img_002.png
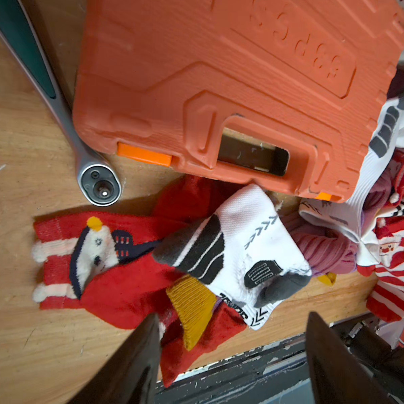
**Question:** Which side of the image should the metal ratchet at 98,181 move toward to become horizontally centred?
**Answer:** right

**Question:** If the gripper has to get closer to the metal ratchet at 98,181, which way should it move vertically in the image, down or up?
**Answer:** up

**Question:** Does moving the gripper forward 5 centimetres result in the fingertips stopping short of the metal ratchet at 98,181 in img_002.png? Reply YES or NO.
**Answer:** YES.

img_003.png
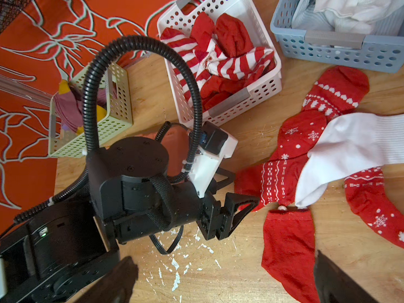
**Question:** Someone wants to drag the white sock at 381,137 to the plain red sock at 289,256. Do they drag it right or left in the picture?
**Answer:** left

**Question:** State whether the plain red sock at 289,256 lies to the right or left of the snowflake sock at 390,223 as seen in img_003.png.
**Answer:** left

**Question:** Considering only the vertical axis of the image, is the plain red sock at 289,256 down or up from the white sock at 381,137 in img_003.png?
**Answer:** down

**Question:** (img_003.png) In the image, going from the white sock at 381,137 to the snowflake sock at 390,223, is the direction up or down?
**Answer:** down

